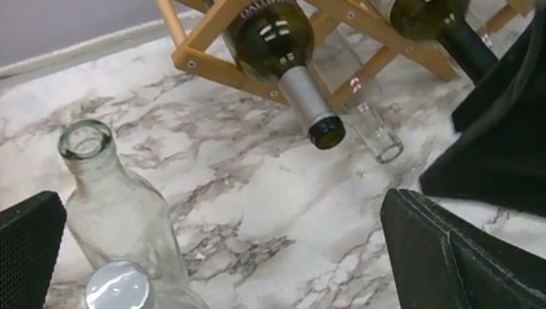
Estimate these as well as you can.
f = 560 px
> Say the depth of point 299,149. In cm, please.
The depth is 61.4 cm.
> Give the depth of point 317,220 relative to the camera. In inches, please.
The depth is 22.3 in.
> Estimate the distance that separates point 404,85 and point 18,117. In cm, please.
About 45.2 cm, straight-line.
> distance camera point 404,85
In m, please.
Approximately 0.666 m.
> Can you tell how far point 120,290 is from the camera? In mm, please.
It's roughly 280 mm from the lens.
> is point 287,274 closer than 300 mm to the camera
no
